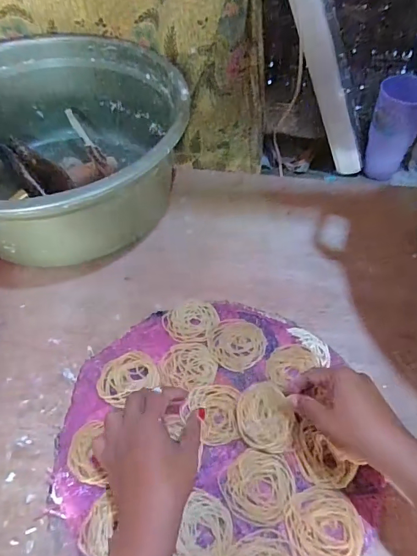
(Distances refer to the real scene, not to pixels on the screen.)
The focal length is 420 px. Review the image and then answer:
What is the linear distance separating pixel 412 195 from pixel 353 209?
11.2 centimetres

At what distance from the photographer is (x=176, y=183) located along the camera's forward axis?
30.13 inches

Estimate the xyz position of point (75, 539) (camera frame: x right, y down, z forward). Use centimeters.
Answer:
(-13.2, 25.9, 41.3)

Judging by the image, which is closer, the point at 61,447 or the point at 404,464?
the point at 404,464

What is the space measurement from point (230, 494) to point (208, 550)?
54 millimetres

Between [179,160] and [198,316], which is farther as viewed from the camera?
[179,160]

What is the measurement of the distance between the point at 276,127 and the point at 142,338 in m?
0.579

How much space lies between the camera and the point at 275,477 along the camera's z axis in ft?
1.431

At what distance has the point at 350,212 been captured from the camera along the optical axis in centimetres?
68.8

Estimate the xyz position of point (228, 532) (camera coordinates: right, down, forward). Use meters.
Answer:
(0.019, 0.247, 0.405)

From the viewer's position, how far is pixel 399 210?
0.679 m

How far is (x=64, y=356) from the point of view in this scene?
54.2 centimetres

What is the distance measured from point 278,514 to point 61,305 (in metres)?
0.383

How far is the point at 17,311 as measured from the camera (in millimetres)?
583

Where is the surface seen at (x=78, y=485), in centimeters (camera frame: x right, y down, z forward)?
(-13.6, 21.7, 43.6)

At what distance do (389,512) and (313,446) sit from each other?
93mm

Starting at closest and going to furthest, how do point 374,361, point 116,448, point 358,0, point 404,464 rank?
point 404,464, point 116,448, point 374,361, point 358,0

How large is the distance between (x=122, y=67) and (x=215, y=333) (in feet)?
1.617

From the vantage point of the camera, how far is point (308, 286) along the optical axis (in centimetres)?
59.7

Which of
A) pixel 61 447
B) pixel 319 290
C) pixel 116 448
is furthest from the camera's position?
pixel 319 290

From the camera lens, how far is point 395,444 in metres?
0.357

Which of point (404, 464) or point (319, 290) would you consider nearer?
point (404, 464)

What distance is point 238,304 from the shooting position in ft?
1.903
